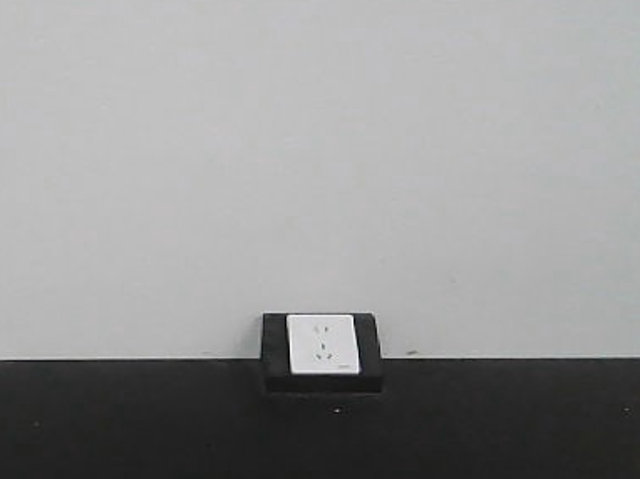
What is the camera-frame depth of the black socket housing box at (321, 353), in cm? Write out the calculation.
True span ≈ 10.8 cm
Edge pixels: (321, 312), (321, 394)
Apparent span = 394 − 312 = 82 px
Focal length ≈ 820 px
Distance from the camera = focal length × true span / apparent span = 820 × 10.8 / 82 = 108.0 cm
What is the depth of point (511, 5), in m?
0.932
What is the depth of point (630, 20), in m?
0.937
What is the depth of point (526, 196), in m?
1.026
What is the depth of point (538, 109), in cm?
98.1
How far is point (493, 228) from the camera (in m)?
1.039
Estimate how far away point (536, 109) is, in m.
0.982
